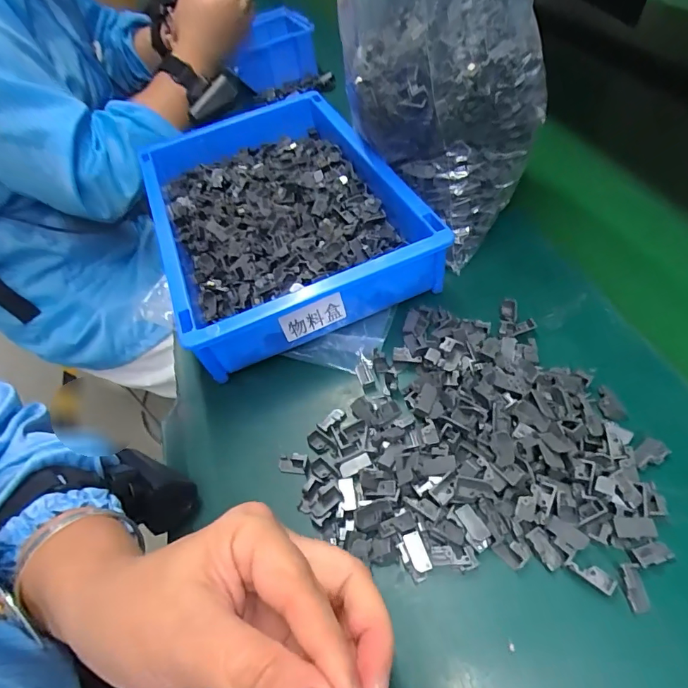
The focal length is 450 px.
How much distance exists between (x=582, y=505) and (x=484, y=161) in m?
0.270

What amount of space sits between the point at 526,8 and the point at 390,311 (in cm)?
23.7

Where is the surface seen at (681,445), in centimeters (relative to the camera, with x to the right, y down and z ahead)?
(20.8, 6.3, 27.8)

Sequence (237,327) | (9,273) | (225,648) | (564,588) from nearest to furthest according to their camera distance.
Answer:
(225,648), (564,588), (237,327), (9,273)

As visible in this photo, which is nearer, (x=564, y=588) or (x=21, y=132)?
(x=564, y=588)

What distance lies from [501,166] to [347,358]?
0.208 m

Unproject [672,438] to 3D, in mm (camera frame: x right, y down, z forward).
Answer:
(205, 59, 281)

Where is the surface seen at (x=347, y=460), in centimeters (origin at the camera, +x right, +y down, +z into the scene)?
(0.3, 7.8, 29.9)

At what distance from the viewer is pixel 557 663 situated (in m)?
0.225

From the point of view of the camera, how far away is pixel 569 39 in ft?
1.653

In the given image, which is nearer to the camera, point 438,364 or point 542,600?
point 542,600

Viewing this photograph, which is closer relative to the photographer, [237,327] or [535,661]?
[535,661]

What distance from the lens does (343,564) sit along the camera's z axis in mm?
183

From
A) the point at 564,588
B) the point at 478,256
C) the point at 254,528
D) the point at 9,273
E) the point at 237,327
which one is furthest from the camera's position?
the point at 9,273

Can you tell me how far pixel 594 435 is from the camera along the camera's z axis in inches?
11.05

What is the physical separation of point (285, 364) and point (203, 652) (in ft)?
0.767

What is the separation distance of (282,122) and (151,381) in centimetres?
47.9

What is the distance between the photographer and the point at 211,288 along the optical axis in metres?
0.377

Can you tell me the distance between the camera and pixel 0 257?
0.668 m

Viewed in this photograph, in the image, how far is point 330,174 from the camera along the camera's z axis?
0.443 m

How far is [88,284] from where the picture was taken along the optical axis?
702 mm

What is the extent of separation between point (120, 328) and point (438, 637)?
2.118 feet

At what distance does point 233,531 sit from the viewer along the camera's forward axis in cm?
17.4
